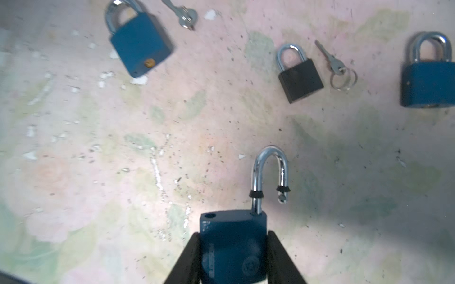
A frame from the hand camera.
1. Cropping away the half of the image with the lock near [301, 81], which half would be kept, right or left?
Left.
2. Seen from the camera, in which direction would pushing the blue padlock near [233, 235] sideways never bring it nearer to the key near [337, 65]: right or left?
Left.
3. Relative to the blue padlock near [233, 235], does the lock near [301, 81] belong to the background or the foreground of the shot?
The background.
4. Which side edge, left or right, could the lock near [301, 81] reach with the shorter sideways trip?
Right.
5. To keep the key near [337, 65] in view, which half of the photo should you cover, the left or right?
Left.
